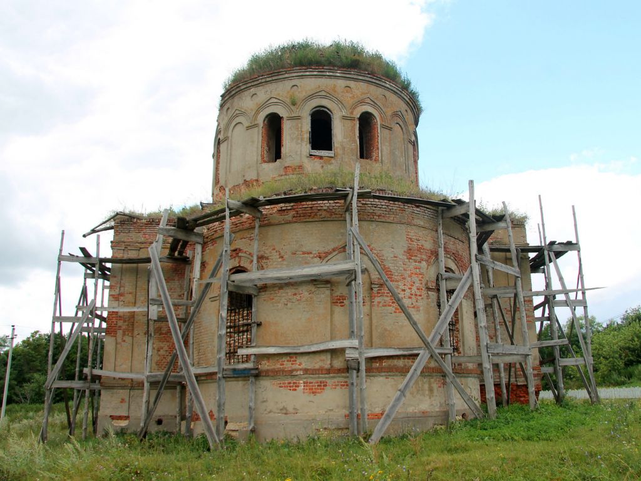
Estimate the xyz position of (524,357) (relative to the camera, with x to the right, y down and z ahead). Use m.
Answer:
(4.74, 2.71, 13.29)

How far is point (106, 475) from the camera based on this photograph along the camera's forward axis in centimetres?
884

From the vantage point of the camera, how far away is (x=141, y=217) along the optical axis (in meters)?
16.2

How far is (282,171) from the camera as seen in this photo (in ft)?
46.6

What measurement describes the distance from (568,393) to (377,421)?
21266 millimetres

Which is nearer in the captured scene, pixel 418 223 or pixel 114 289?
pixel 418 223

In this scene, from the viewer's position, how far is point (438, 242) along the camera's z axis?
12956 millimetres

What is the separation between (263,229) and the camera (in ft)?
41.5

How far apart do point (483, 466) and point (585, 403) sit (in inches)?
321

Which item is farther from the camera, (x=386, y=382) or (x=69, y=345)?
(x=69, y=345)

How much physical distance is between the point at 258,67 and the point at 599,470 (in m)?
12.2

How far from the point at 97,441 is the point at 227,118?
8.80 meters

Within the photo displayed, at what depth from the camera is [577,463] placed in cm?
809

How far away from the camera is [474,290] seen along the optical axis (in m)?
12.0

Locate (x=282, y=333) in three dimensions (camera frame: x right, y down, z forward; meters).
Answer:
(-0.79, 1.93, 11.80)

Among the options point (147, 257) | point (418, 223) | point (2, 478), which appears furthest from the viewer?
point (147, 257)

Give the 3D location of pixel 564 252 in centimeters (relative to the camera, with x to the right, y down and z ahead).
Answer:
(688, 34, 1614)

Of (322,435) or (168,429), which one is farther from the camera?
(168,429)

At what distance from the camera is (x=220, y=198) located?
1497 centimetres

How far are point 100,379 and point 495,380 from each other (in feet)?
34.3

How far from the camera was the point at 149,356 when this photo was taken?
44.6 ft

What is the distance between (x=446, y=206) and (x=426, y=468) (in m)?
6.30

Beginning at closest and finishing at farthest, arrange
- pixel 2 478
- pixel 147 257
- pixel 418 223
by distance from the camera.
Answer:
pixel 2 478, pixel 418 223, pixel 147 257
